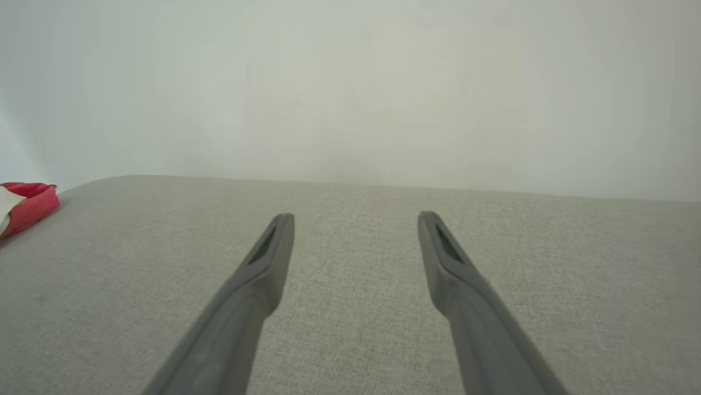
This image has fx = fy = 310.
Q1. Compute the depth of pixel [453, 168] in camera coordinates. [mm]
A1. About 521 millimeters from the camera.

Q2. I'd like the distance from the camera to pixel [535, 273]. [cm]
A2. Somewhere near 21.5 centimeters.

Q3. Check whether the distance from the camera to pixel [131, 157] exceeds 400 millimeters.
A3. Yes

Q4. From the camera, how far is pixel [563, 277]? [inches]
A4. I'd say 8.3 inches.

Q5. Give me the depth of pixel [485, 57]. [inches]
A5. Close to 17.2 inches.

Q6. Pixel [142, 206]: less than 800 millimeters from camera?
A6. Yes

